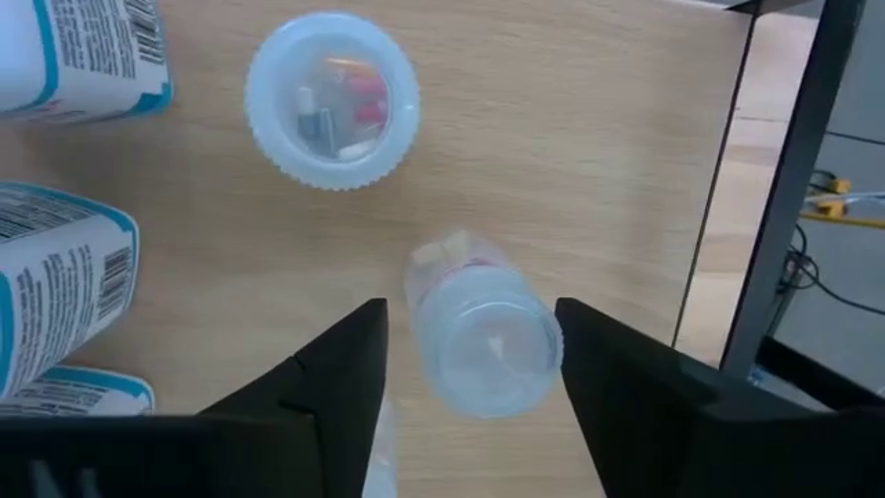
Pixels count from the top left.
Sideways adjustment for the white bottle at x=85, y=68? 8.1 cm to the left
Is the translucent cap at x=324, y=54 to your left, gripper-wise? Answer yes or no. yes
